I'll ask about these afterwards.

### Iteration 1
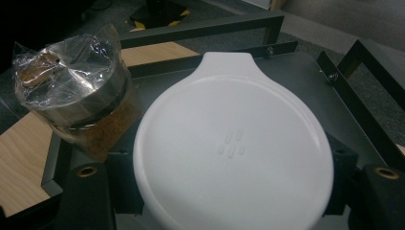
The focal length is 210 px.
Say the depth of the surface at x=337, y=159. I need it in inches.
3.1
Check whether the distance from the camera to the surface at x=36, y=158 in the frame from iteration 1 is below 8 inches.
No.
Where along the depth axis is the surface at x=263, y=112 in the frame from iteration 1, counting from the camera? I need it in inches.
3.4

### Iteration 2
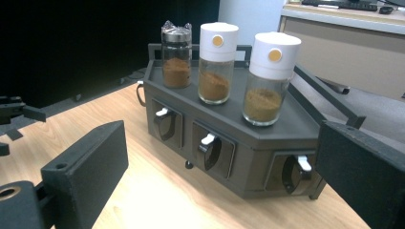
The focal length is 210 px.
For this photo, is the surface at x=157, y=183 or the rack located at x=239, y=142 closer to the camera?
rack located at x=239, y=142
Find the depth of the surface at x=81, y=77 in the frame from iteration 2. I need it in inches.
62.9
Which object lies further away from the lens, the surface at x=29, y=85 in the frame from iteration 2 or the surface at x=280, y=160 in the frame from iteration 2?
surface at x=29, y=85 in the frame from iteration 2
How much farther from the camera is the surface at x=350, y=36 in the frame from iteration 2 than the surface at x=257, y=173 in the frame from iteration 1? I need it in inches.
50.4
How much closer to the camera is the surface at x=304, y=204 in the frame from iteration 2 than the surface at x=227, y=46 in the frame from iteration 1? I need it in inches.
43.8
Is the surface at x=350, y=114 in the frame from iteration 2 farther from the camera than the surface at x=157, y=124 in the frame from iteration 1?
Yes.
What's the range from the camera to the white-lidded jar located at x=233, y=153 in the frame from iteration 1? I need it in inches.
3.1
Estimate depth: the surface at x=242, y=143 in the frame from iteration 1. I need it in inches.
3.2
